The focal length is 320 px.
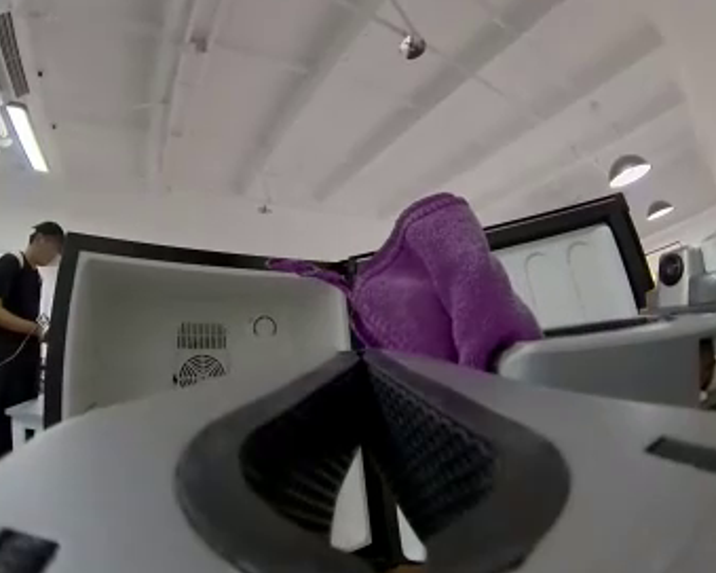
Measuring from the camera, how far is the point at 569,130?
11.515 ft

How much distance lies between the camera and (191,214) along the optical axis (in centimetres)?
467.4

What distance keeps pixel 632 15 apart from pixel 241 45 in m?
4.15

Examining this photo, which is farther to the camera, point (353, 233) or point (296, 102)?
point (353, 233)

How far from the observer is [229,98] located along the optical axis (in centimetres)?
287.5

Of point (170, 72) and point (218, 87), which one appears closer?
point (170, 72)

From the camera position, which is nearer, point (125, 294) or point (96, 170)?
point (125, 294)

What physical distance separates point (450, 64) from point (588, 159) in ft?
9.42

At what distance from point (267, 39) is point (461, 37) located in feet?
6.29

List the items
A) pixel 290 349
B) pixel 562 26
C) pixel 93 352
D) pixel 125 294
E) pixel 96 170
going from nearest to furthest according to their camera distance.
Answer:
pixel 93 352
pixel 125 294
pixel 290 349
pixel 562 26
pixel 96 170

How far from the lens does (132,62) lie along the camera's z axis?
7.079ft

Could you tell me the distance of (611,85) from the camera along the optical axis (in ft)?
9.00

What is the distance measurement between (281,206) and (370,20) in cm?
355.4

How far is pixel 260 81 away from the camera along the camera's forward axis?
2705 mm

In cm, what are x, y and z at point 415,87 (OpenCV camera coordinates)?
(65.2, -216.5, 301.8)

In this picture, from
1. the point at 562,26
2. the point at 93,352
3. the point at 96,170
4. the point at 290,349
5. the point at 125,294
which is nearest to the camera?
the point at 93,352

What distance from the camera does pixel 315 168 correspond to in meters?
4.34

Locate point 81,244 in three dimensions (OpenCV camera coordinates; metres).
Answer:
(-0.349, -0.030, 0.333)

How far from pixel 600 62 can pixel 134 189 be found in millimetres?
6730

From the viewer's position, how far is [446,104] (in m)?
3.25

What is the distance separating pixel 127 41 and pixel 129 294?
120.36 inches

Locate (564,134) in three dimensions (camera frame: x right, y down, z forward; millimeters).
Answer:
(2924, -1939, 3596)

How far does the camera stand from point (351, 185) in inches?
187.00
